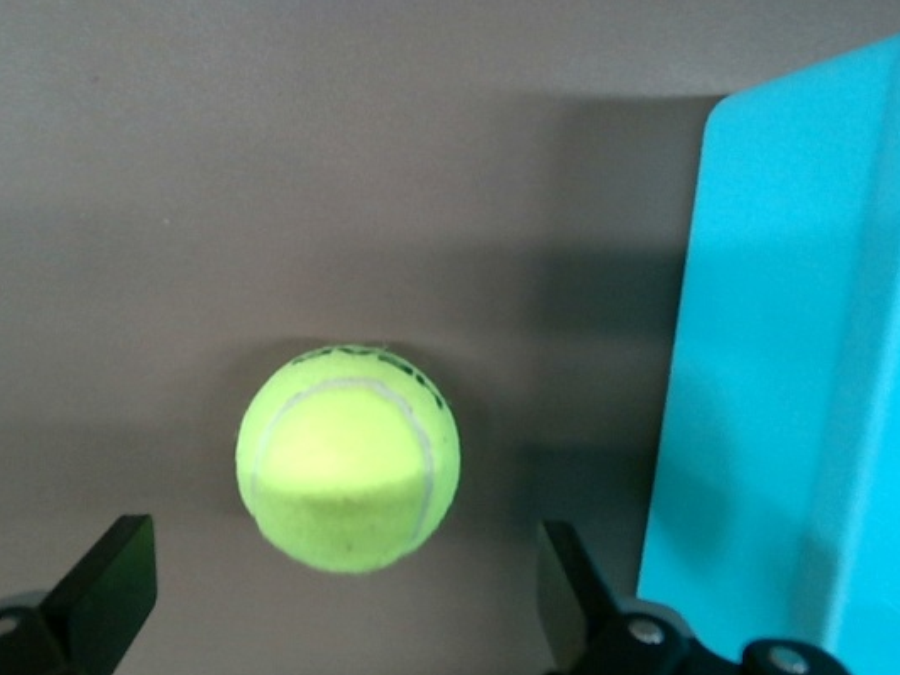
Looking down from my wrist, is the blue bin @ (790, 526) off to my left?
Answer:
no
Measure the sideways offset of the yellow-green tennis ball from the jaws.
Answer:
The lateral shift required before the jaws line up with the yellow-green tennis ball is 0.1 centimeters to the left.
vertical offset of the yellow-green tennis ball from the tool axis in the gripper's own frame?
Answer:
In the gripper frame, the yellow-green tennis ball's up/down displacement from the approach line is 2.2 centimeters up.
